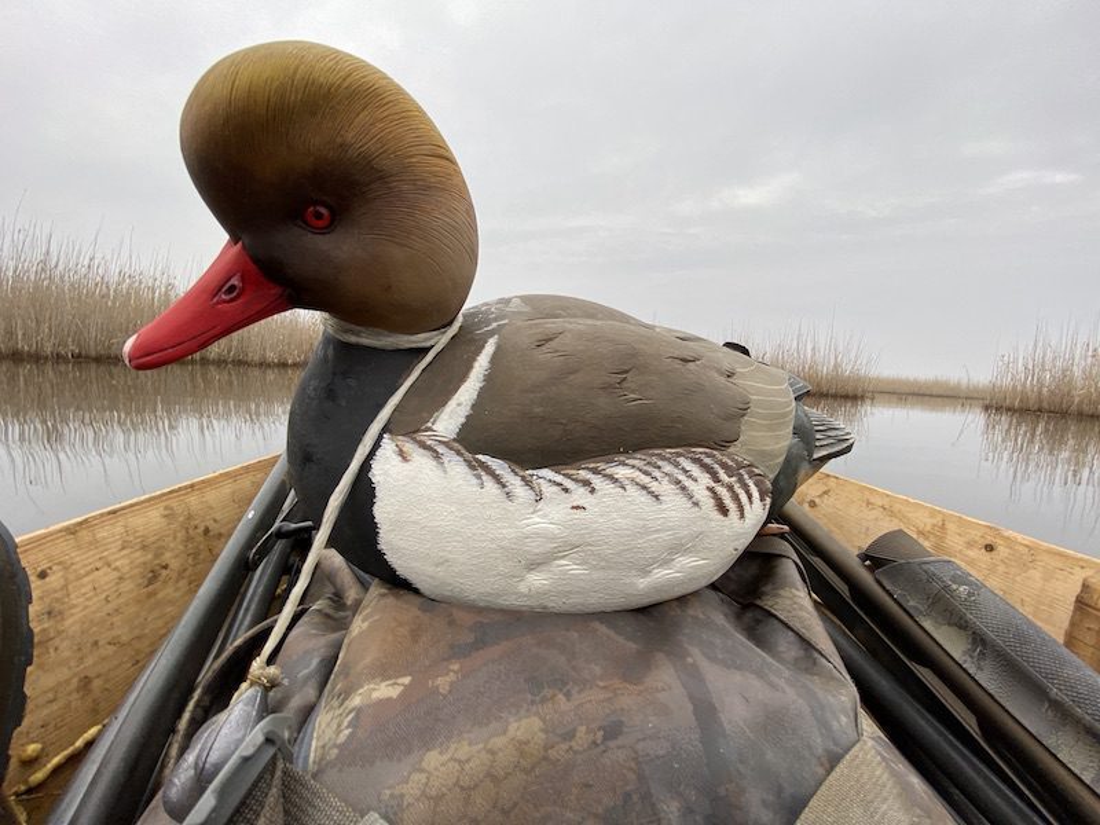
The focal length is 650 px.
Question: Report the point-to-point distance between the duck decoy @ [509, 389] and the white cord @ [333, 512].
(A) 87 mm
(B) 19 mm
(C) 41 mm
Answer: A

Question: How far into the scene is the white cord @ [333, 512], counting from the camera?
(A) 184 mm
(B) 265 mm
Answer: B

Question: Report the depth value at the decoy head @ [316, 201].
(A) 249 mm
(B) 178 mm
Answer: A

